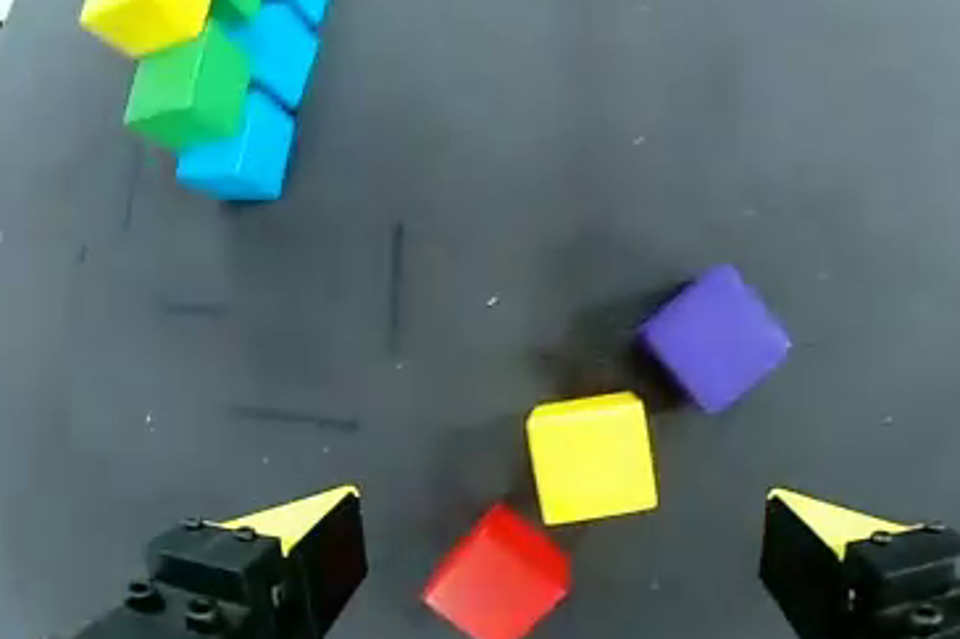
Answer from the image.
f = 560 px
Question: Would the yellow cube at (590, 443) make it through a 5 centimetres-wide passage?
Answer: yes

Question: For this image, determine the depth of the yellow cube at (590, 443). A rough figure will do. Don't use digits.
Answer: fourteen centimetres

